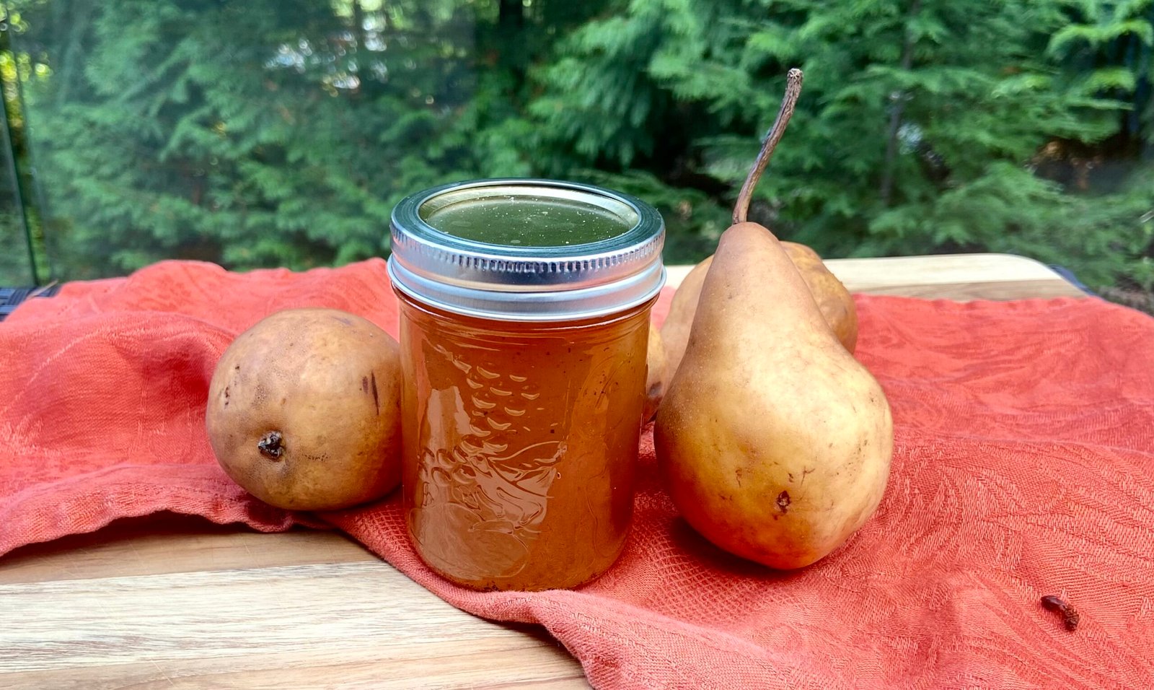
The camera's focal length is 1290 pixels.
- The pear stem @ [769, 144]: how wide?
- 0.5 centimetres
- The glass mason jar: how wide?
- 6.0 centimetres
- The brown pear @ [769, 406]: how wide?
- 6.0 centimetres
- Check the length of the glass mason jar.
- 10.4 centimetres
